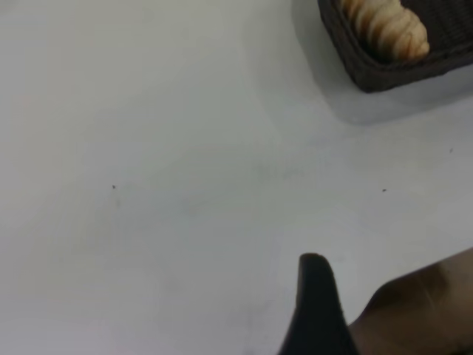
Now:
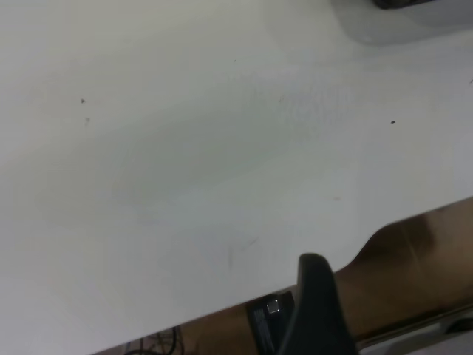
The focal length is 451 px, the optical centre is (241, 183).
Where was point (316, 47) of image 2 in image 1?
[312, 129]
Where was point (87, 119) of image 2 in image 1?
[117, 202]
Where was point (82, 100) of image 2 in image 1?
[113, 187]
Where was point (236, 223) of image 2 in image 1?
[252, 288]
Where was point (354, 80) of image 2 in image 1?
[347, 156]
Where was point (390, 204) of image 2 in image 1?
[387, 264]
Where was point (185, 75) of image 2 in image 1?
[200, 158]
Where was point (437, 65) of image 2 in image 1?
[418, 138]
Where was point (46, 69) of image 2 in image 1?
[81, 161]
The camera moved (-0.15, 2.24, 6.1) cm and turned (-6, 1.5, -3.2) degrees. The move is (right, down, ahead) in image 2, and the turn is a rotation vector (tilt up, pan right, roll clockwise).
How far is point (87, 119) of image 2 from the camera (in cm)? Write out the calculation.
Match in image 1: (117, 202)
Lens distortion: small
Corrected for the turn = (117, 202) rotated by (6, -1.5, 3.2) degrees = (104, 147)
Parallax in y = 147 - 119 = 28 px
Pixels from centre = 147 - 183 = -36 px
Depth = (focal length × move down - pixels from centre × move ahead) / parallax = (451 × 2.24 - (-36) × 6.1) / 28 = (1010.24 - (-219.6)) / 28 = 1229.84 / 28 = 43.9 cm
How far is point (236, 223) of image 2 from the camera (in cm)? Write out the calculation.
Match in image 1: (252, 288)
Lens distortion: small
Corrected for the turn = (252, 288) rotated by (6, -1.5, 3.2) degrees = (236, 239)
Parallax in y = 239 - 223 = 16 px
Pixels from centre = 239 - 183 = 56 px
Depth = (focal length × move down - pixels from centre × move ahead) / parallax = (451 × 2.24 - 56 × 6.1) / 16 = (1010.24 - 341.6) / 16 = 668.64 / 16 = 41.8 cm
